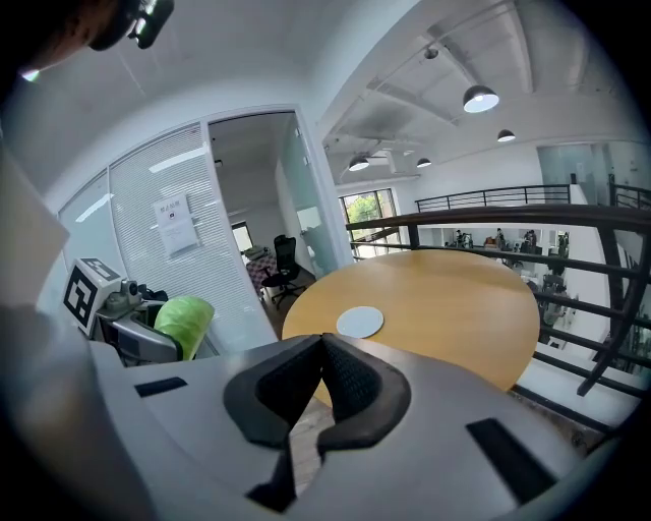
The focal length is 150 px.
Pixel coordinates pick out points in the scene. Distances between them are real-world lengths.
How far is it from the point at x=194, y=244 over to the point at x=309, y=288? A rough figure will do.
=> 1.0 metres.
Camera-wise, the point at x=257, y=248 or the point at x=323, y=246, which is closer?
=> The point at x=323, y=246.
Along the viewing direction, how far away is the point at x=309, y=288? A rough figure will do.
=> 0.8 metres.
